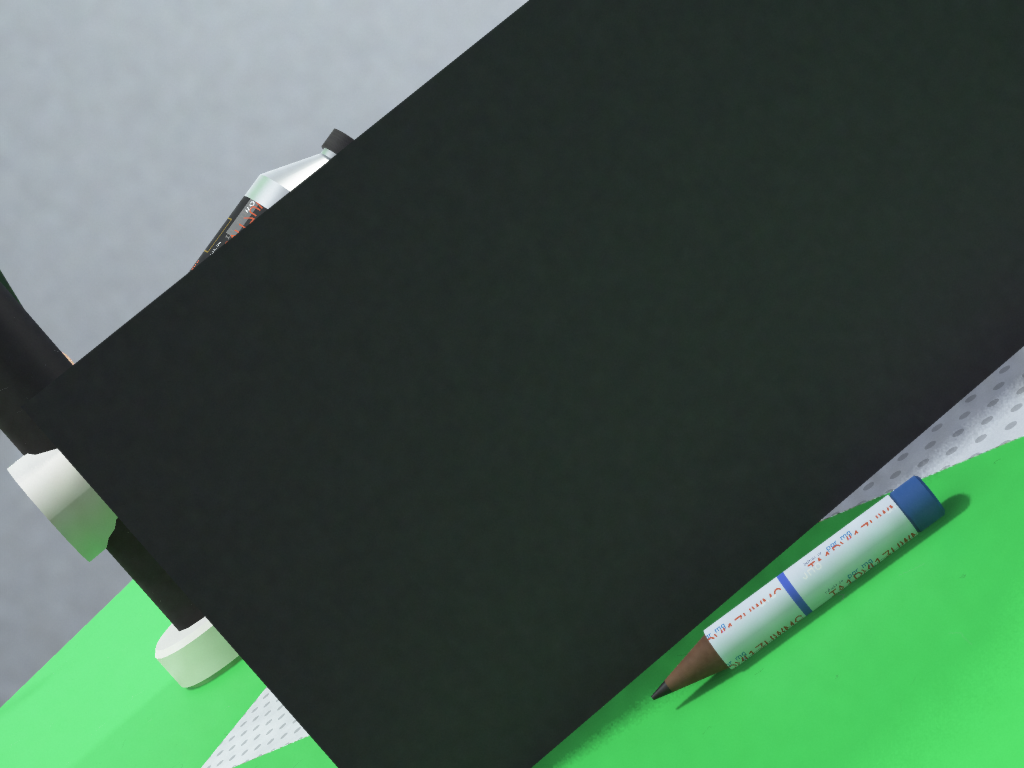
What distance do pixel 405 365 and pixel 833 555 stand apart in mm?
164

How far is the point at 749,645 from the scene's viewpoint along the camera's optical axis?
527 mm

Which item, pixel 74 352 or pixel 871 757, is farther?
pixel 74 352

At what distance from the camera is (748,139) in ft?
1.880

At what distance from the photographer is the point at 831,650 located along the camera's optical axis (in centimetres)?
49.9

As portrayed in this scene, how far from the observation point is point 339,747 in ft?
1.853

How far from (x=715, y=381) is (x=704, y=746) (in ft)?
0.463

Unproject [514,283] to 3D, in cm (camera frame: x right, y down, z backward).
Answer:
(0.1, -3.6, -56.2)

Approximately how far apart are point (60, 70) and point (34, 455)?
9.146 feet

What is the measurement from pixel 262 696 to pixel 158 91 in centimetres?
284.8

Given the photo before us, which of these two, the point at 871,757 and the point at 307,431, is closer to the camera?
the point at 871,757

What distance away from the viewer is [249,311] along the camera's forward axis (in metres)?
0.545

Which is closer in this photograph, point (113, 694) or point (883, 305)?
point (883, 305)

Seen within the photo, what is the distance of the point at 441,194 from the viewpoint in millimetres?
554

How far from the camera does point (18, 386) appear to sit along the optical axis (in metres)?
1.027

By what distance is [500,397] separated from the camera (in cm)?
56.4

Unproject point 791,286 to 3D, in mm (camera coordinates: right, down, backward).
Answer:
(105, -36, -581)

